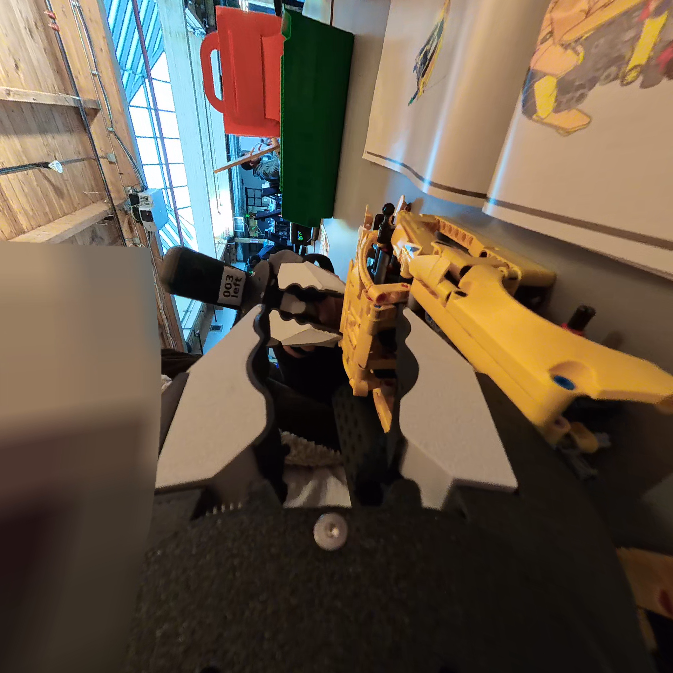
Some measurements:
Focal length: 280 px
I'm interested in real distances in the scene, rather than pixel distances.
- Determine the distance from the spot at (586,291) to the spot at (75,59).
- About 6.071 m.
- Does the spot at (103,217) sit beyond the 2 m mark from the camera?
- yes
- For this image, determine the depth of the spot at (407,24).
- Its depth is about 0.241 m.
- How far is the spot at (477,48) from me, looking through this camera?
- Looks like 0.128 m.
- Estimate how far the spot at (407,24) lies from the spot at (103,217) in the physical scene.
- They're about 5.247 m apart.
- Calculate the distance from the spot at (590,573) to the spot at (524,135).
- They're about 0.143 m apart.
